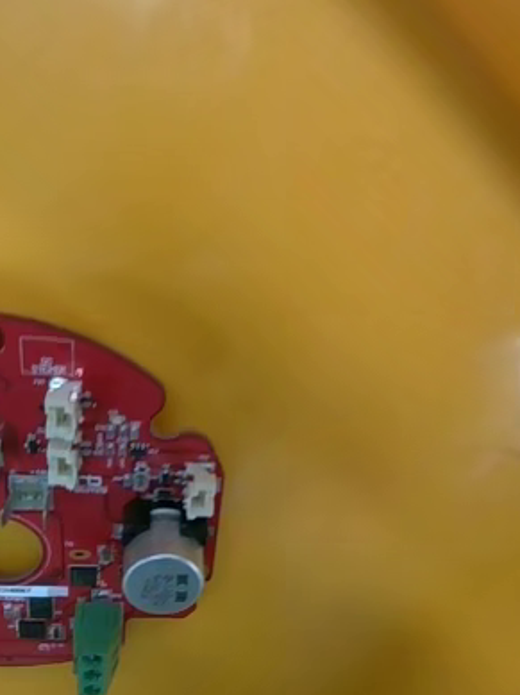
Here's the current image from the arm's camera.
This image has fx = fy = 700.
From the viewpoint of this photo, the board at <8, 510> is 13.2 cm away.
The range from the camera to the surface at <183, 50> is 12.6 cm.
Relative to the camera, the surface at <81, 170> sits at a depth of 13.0 cm.
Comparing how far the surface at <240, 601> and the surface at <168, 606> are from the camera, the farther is the surface at <240, 601>.
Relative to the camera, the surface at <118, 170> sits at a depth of 13.1 cm.
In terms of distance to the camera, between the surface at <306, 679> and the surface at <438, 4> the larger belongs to the surface at <306, 679>.
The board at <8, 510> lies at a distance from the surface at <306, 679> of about 9.2 cm.
